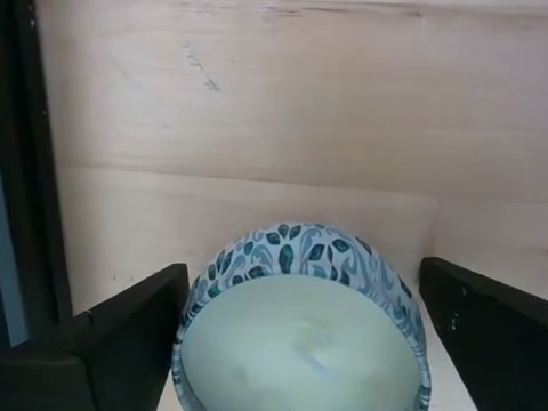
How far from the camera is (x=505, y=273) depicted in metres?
0.095

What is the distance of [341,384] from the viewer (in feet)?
0.289

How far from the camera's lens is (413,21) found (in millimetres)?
77

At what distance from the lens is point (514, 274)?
95 millimetres

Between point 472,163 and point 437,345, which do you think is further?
point 437,345

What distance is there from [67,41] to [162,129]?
3.1 cm

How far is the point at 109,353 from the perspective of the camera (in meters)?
0.064

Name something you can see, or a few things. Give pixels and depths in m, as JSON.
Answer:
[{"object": "leaf-patterned candle bowl", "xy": [299, 317], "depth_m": 0.084}]

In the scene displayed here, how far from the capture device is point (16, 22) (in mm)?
92

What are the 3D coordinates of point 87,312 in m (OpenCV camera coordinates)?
(-0.038, 0.022, 0.073)

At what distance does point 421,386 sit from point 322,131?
64 millimetres

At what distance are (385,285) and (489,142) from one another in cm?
4.0

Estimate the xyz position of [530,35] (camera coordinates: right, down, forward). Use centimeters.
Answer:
(5.2, -3.4, 7.5)

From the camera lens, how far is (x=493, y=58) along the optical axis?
7.7cm

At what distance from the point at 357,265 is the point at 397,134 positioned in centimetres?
3.2

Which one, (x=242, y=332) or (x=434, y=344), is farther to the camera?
(x=434, y=344)

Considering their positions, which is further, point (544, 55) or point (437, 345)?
point (437, 345)

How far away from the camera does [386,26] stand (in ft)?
0.256
